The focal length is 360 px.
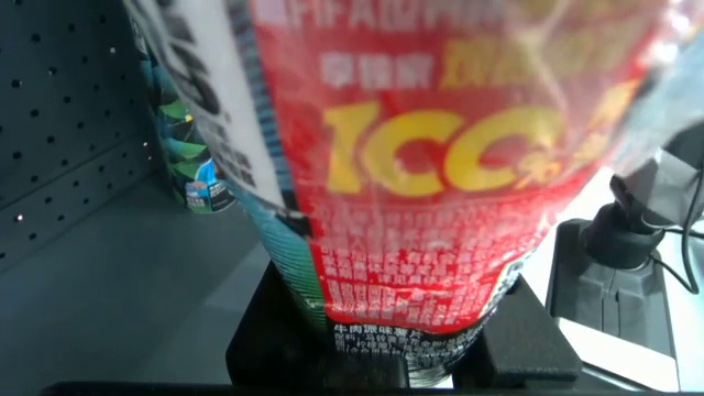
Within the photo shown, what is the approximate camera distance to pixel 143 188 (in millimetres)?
384

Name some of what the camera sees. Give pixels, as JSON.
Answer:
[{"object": "held can", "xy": [440, 165]}]

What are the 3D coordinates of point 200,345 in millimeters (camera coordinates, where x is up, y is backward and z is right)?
(-116, -290, -123)

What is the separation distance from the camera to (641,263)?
0.500 metres

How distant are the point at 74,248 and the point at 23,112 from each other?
4.97 inches

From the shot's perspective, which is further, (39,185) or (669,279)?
(669,279)

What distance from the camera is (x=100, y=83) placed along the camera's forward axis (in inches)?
11.81

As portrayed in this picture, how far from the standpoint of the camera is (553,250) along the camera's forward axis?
0.538 metres

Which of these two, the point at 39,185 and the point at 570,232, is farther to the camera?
the point at 570,232

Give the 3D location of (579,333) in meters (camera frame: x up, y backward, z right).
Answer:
(-0.160, -0.436, 0.278)

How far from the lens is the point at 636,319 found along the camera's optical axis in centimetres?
45.4

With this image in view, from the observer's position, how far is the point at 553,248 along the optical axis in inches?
21.26

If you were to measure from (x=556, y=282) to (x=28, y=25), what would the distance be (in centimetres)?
60.6

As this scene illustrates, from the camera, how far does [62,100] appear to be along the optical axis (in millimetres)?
280

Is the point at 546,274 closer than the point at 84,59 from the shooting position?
No

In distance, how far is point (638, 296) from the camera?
479 millimetres

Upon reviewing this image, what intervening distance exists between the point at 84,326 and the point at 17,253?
0.302 feet

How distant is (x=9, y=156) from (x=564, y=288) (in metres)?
0.606
